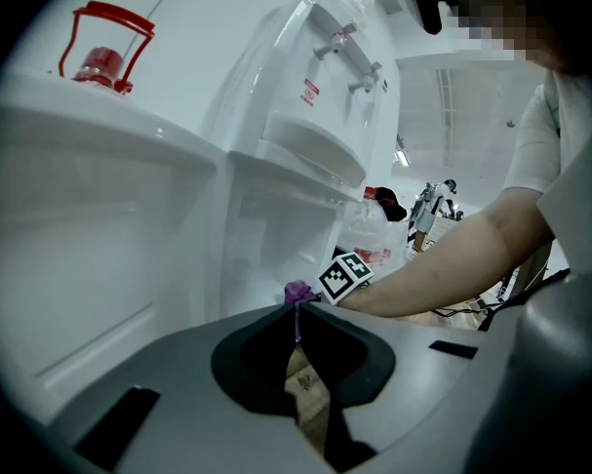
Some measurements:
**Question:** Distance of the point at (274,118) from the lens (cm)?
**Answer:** 13.3 cm

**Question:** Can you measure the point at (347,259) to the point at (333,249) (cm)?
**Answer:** 10.7 cm

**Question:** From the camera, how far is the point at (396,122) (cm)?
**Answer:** 97.7 cm

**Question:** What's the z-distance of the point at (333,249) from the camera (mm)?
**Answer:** 372 mm

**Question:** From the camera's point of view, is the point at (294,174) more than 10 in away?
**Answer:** no

